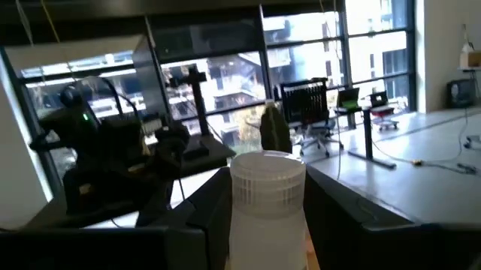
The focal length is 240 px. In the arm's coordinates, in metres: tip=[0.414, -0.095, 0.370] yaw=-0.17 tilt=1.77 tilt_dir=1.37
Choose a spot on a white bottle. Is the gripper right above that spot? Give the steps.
White bottle: at (267, 199)
Going straight down, the gripper lands at: (268, 177)
Offset right in the picture: about -0.003 m
Offset up in the picture: about -0.019 m
Picture right, in the arm's axes = (cos(yaw), sin(yaw)) = (cos(-0.17), sin(-0.17)) = (0.986, -0.169)
Picture up, in the arm's axes = (-sin(yaw), cos(yaw)) = (0.169, 0.986)
Move = offset right * picture right + offset up * picture up = -0.003 * (0.986, -0.169) + (-0.019) * (0.169, 0.986) = (-0.006, -0.018) m
Goal = tip + move = (0.414, -0.095) + (-0.006, -0.018) = (0.408, -0.113) m
Distance to move = sqrt((-0.006)^2 + (-0.018)^2) = 0.019 m
Lined up (within 0.02 m)? 0.019 < 0.02, so yes
